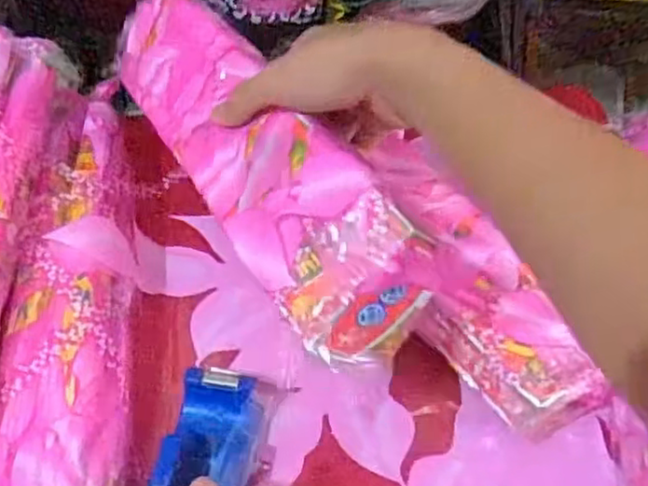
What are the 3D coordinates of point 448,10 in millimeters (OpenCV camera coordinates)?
(128, -240, 715)

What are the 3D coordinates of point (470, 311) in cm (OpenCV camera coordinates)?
(9.5, 4.4, 45.5)

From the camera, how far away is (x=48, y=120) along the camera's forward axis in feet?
1.701

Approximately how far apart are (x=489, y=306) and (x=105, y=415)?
10.03 inches

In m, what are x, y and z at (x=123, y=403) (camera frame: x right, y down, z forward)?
(-0.127, 0.102, 0.419)

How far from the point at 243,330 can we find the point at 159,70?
0.670 ft

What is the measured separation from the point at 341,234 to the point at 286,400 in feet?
0.552

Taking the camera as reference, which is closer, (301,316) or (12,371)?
(301,316)

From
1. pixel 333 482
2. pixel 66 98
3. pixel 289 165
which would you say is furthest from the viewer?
pixel 66 98

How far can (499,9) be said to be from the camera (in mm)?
727

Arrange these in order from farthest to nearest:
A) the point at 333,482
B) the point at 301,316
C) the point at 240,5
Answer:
the point at 240,5 → the point at 333,482 → the point at 301,316

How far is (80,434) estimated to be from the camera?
0.388 metres

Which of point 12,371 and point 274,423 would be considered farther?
point 274,423

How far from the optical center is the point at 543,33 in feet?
2.392

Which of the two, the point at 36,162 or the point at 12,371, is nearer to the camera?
the point at 12,371

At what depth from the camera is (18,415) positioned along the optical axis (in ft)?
1.258

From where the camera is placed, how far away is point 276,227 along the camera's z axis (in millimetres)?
377

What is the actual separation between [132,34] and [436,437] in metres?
0.369

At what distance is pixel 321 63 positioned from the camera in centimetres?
36.5

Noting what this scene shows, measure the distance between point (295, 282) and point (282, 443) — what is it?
5.55 inches

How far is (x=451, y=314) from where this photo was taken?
453 mm

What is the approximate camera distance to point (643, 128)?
53.4 cm

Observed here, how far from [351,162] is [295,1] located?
15.42 inches
